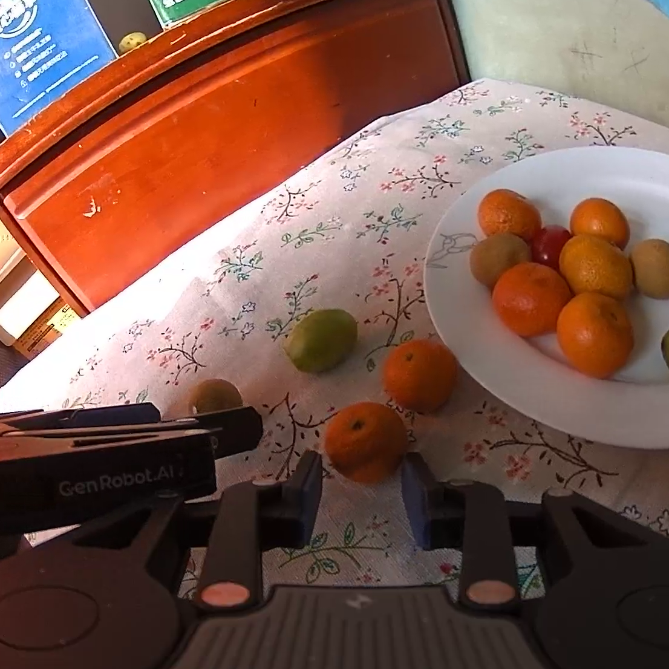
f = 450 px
Prompt: In a photo editor, should I drag the green fruit at pixel column 321, row 341 right or left to bring it horizontally closer to the orange at pixel column 593, row 328?
Response: right

Prompt: In the camera image, which one lacks the other on its right side: the orange at pixel column 593, row 328 or the green fruit at pixel column 321, row 341?
Response: the orange

